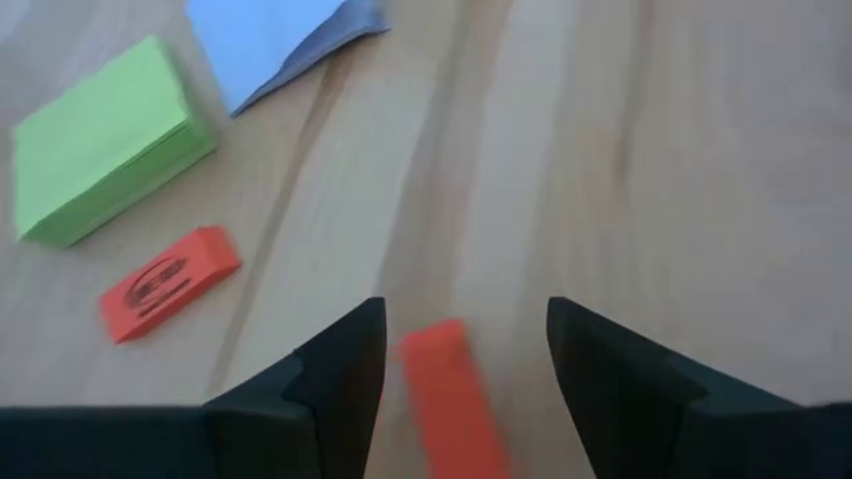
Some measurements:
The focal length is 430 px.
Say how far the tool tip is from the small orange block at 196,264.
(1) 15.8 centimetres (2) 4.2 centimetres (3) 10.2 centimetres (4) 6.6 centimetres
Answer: 3
